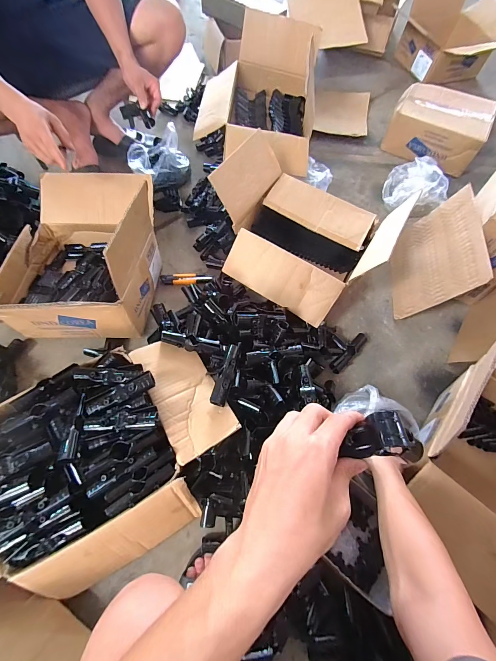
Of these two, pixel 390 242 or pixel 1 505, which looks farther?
pixel 390 242

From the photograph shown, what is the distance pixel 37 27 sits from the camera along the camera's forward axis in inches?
34.99

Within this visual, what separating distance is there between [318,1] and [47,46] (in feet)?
3.964

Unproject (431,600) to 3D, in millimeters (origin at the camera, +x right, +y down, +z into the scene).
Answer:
(198, 291, 322)

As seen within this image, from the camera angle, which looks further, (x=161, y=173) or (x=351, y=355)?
(x=161, y=173)

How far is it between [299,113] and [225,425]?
1.165 m

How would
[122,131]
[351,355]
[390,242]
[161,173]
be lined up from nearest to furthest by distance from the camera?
[390,242] → [351,355] → [161,173] → [122,131]

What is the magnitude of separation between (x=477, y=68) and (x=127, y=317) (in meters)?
2.065

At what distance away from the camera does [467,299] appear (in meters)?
0.896

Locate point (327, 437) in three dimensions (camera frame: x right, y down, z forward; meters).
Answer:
(0.064, 0.086, 0.240)

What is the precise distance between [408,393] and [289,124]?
1.015 meters

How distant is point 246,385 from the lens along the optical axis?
65.0 cm

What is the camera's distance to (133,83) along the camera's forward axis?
0.857 meters

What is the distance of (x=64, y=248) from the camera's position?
34.89 inches

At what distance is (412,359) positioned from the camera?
83.4 cm

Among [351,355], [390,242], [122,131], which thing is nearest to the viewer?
[390,242]

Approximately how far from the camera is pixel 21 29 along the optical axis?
866mm

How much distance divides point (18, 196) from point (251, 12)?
974mm

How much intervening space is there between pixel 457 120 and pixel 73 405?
1.514 metres

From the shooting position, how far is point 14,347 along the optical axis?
30.38 inches

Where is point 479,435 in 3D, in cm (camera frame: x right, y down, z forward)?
(50.0, 22.5, 64.5)

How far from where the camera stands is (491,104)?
3.852ft

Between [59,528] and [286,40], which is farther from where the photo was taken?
[286,40]
